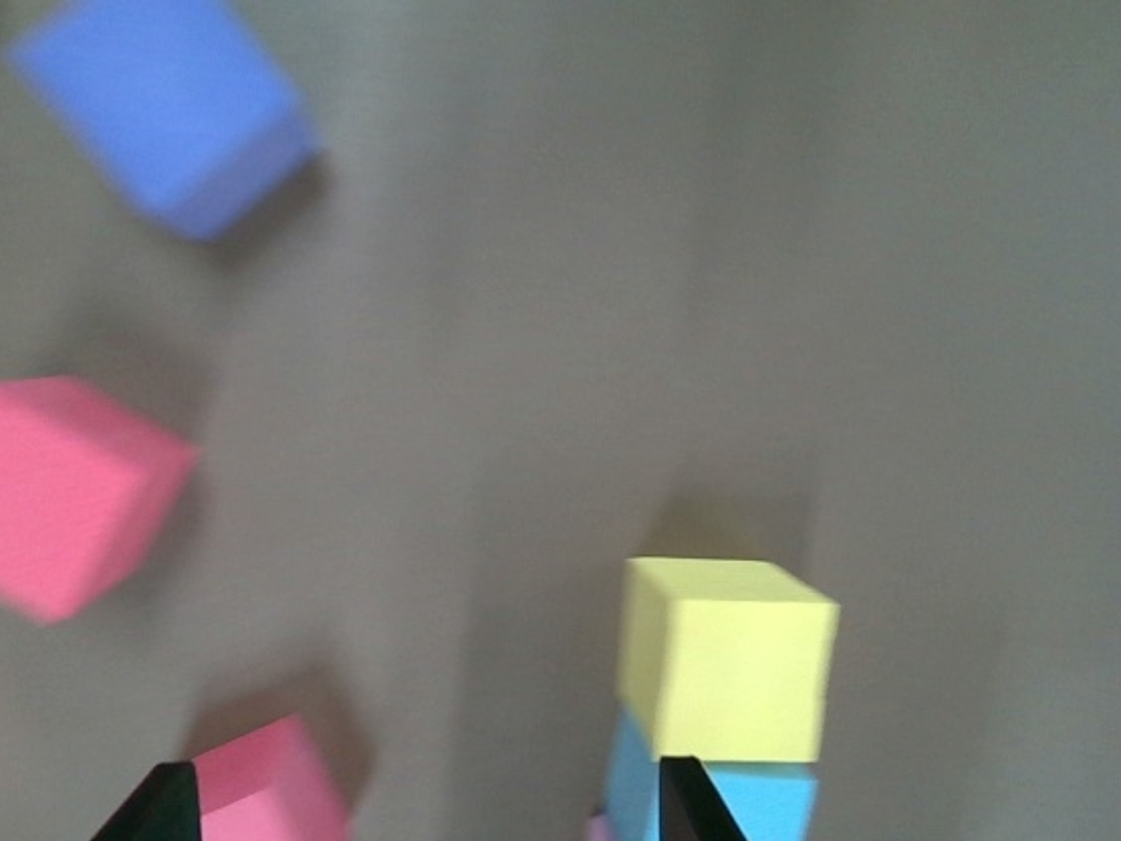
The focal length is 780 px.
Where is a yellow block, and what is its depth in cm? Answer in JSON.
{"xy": [728, 640], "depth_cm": 28.0}
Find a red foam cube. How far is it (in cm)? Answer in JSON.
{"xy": [39, 499], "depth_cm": 25.2}
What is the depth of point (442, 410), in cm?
31.5
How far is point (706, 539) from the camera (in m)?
0.33
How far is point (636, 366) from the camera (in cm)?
31.8
